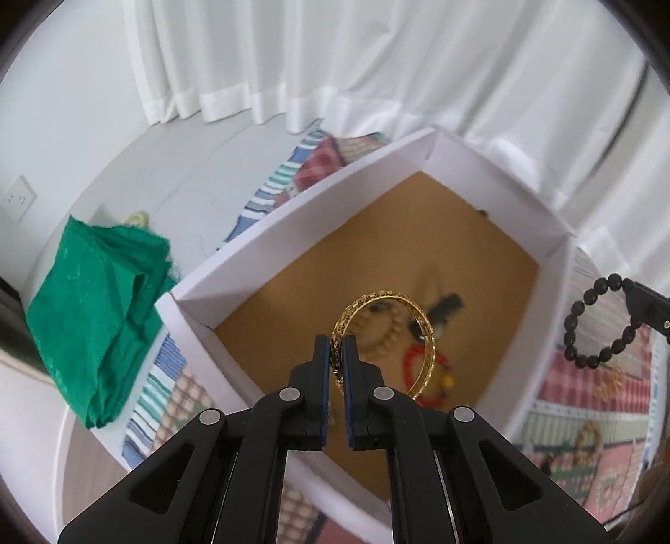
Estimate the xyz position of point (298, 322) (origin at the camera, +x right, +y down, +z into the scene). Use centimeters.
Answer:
(-3.9, 5.1, 28.8)

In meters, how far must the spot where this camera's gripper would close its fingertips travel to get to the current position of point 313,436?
0.066

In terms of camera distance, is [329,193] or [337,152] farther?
[337,152]

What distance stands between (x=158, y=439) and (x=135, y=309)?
0.168 m

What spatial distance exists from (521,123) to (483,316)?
384mm

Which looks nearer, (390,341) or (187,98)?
(390,341)

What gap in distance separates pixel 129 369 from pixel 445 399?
38.5cm

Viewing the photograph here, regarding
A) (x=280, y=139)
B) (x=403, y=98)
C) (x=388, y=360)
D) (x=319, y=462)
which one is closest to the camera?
(x=319, y=462)

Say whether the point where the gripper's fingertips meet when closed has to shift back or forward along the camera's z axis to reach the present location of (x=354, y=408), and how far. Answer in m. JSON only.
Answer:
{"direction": "back", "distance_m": 0.055}

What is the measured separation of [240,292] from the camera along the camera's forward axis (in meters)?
0.274

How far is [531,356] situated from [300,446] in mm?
261

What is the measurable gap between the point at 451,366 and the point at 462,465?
25.0 cm

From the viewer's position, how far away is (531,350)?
213 mm

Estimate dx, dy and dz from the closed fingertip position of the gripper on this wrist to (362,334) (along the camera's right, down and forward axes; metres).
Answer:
(0.034, 0.029, 0.154)

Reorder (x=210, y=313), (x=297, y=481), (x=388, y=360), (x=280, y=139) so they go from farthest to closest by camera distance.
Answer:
1. (x=280, y=139)
2. (x=388, y=360)
3. (x=210, y=313)
4. (x=297, y=481)

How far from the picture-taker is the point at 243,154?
45.2 cm

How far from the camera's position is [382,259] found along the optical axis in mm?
334

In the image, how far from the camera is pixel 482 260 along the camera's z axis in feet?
1.126

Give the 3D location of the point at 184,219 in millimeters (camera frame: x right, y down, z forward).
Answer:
(-245, -95, 369)

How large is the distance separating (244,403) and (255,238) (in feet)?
0.472

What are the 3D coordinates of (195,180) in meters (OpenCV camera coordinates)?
(-0.259, -0.184, 0.416)

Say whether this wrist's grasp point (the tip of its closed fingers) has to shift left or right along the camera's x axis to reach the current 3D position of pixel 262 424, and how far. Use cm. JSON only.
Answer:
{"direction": "left", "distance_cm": 2.0}

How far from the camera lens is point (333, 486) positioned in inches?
5.39

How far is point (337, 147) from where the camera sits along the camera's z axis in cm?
43.4

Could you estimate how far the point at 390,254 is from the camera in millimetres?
338

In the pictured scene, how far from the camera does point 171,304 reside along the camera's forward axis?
189 mm

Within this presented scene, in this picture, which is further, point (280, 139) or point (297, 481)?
point (280, 139)
